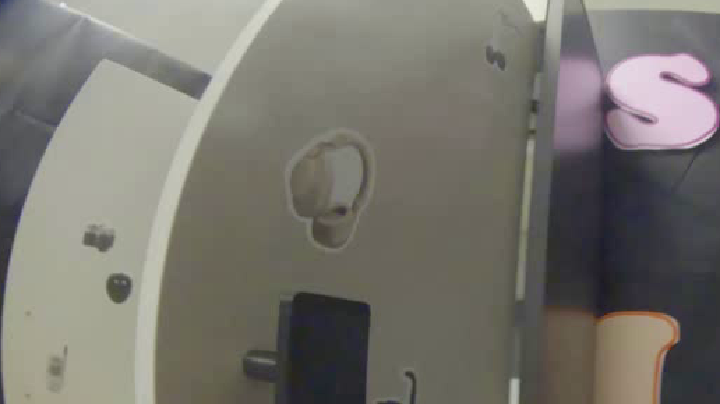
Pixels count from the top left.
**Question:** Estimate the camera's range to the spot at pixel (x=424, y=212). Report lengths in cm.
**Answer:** Roughly 23 centimetres

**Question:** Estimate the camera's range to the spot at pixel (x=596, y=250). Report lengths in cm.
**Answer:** Roughly 51 centimetres

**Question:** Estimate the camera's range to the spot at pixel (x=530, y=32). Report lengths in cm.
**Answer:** Roughly 38 centimetres

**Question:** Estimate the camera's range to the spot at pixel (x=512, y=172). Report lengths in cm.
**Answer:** Roughly 32 centimetres

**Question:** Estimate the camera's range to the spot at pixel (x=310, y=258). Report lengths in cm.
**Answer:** Roughly 17 centimetres

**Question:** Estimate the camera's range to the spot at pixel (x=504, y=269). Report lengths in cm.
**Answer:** Roughly 29 centimetres

